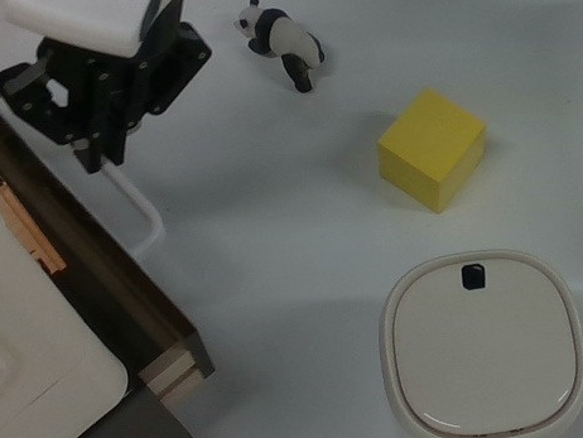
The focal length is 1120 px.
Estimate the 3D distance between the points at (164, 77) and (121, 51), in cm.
16.7
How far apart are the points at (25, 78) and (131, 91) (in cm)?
6.3
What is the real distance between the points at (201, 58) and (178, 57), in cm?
1.4
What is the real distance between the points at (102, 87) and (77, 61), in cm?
2.5
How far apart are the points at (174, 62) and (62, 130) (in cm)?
8.1
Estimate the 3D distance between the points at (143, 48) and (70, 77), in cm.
5.4
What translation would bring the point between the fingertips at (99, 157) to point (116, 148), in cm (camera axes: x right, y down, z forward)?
1.6, -0.5, -1.5
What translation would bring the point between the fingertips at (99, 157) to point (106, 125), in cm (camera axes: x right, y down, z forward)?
1.1, -2.0, -1.8
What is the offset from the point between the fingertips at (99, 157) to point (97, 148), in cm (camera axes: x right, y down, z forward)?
0.8, -0.5, -2.9
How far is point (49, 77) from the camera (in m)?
0.64
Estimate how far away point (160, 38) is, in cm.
62.9
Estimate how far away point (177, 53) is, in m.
0.70
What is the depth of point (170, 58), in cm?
70.4
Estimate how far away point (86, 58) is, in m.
0.62
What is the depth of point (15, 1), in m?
0.53
